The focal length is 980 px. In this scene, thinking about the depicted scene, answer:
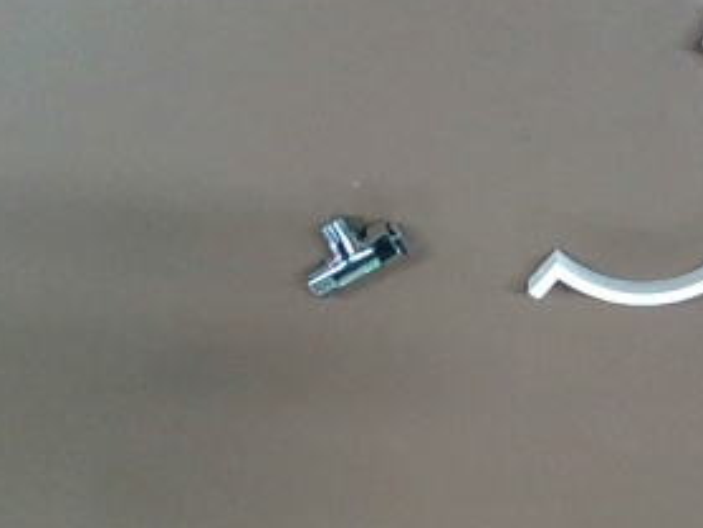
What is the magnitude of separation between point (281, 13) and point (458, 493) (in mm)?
299

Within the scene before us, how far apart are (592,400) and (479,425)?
69 mm

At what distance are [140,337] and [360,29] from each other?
0.223 m

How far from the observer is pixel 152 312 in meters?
0.603

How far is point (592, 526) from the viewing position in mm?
582

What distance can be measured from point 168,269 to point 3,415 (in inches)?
5.49

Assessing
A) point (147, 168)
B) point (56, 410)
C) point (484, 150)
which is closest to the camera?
point (484, 150)

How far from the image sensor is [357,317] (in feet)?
1.905

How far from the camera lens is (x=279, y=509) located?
0.616 m

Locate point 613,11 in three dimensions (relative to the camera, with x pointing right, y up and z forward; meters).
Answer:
(0.143, 0.139, 0.517)

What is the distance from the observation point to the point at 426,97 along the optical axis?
1.794 feet

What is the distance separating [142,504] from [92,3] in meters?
0.298

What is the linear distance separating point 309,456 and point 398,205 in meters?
0.162

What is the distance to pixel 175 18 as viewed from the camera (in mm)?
564

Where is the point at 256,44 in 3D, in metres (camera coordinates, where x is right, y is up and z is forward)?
(-0.051, 0.123, 0.558)

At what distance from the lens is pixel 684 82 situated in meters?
0.518

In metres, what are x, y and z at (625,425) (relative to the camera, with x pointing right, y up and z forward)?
(0.162, -0.096, 0.565)

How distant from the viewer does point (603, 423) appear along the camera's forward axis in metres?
0.567

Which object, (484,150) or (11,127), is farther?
(11,127)

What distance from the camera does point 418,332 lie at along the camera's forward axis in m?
0.576

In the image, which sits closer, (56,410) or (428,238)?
(428,238)

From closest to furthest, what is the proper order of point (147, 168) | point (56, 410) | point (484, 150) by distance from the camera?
point (484, 150), point (147, 168), point (56, 410)
